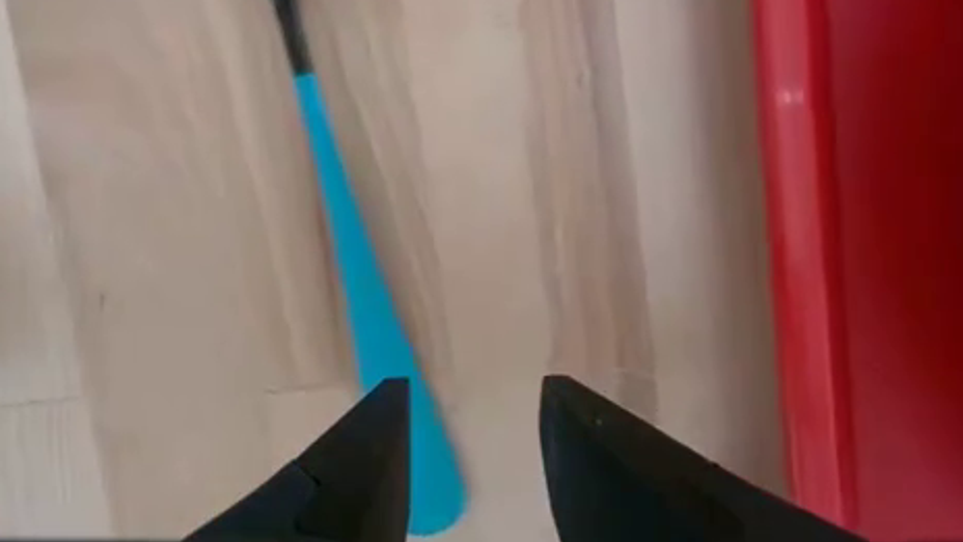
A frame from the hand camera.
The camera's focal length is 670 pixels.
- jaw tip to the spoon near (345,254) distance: 0.062 m
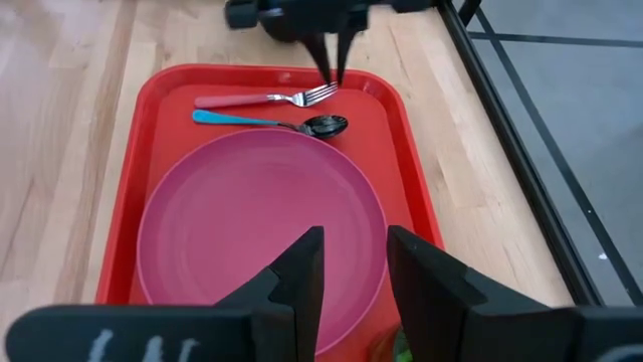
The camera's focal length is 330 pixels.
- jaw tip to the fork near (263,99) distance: 0.370 m
